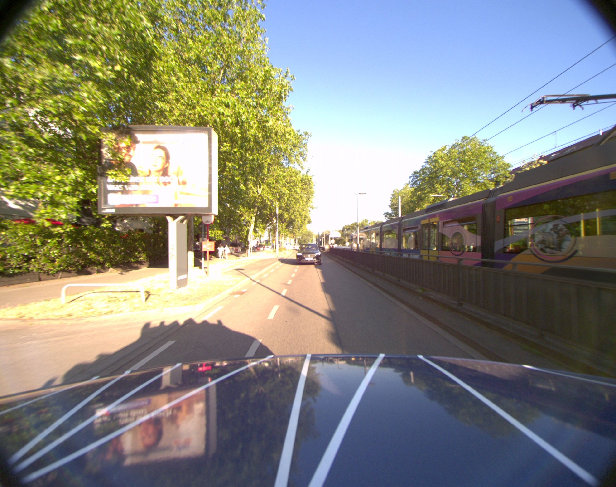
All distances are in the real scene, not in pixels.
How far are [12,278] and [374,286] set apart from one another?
1336 cm

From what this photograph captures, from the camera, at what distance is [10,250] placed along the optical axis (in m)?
7.91

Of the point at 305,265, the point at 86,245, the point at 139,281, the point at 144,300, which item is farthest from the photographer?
the point at 305,265

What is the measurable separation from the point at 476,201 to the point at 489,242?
1.66 m

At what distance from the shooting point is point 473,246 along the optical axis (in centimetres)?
719

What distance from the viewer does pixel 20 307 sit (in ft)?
19.1

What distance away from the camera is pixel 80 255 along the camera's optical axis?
10.3m

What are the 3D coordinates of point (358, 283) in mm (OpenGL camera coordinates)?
(2027, -1532, -8930)

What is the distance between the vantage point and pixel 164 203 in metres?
7.04

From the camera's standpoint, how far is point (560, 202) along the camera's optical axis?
186 inches

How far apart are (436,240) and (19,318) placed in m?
12.8

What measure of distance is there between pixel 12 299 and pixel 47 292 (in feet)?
3.50

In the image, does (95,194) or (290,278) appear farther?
(290,278)

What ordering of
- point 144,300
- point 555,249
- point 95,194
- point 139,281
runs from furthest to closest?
point 139,281
point 95,194
point 144,300
point 555,249

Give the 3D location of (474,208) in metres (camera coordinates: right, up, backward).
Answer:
(5.50, 1.25, -7.18)

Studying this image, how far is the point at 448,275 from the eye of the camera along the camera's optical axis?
4.40 meters

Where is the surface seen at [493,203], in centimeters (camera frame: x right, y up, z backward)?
(546, 126, -640)

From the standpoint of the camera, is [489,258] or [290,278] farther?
[290,278]

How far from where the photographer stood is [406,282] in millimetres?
6342

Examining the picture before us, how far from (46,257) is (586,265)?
17.6 metres

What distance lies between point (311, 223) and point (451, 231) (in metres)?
45.3

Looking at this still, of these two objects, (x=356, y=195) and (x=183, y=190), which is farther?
(x=356, y=195)

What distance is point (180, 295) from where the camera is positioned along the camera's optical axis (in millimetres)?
6899
